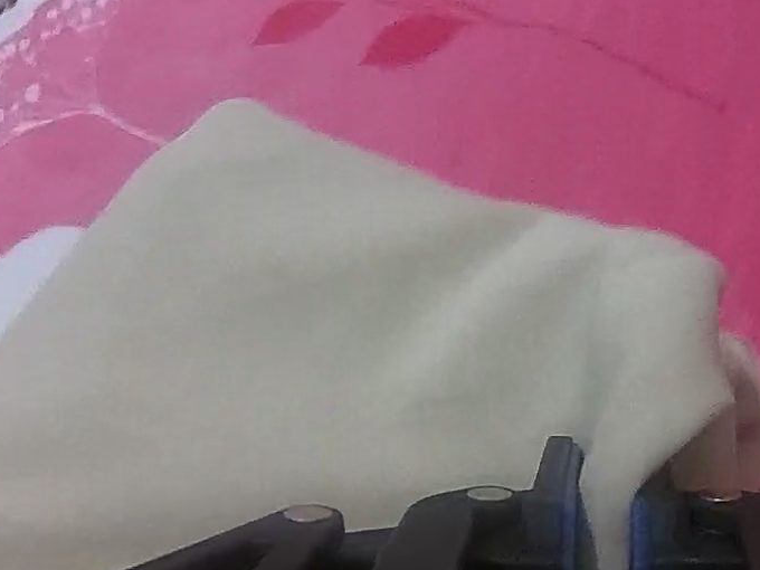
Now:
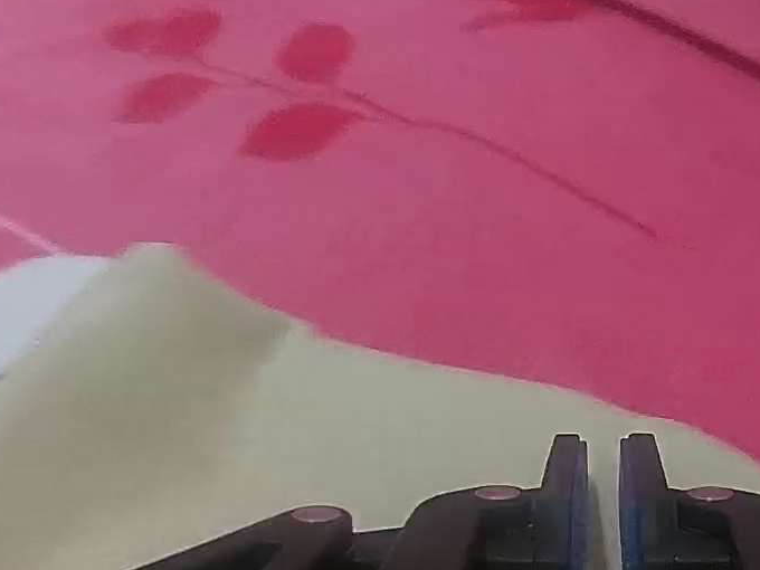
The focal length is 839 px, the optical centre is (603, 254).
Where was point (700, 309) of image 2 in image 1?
[757, 176]
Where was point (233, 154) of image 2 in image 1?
[354, 64]
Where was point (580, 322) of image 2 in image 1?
[646, 190]
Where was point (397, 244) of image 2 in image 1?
[491, 129]
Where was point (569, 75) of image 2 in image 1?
out of view
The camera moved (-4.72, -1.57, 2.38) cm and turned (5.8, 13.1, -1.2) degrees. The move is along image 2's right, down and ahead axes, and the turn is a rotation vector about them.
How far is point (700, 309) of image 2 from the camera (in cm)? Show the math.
In image 1: (757, 176)
Lens distortion: small
Without the rotation = (757, 176) rotated by (-5.8, -13.1, 1.2) degrees = (564, 263)
Shift in x = 564 - 700 = -136 px
Pixels from centre = 564 - 603 = -39 px
Depth = (focal length × move right - pixels from centre × move ahead) / shift = (839 × (-4.72) - (-39) × 2.38) / (-136) = (-3960.08 - (-92.82)) / (-136) = -3867.26 / (-136) = 28.4 cm
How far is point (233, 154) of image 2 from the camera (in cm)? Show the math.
In image 1: (354, 64)
Lens distortion: too large to triangulate
Depth ≈ 34.6 cm
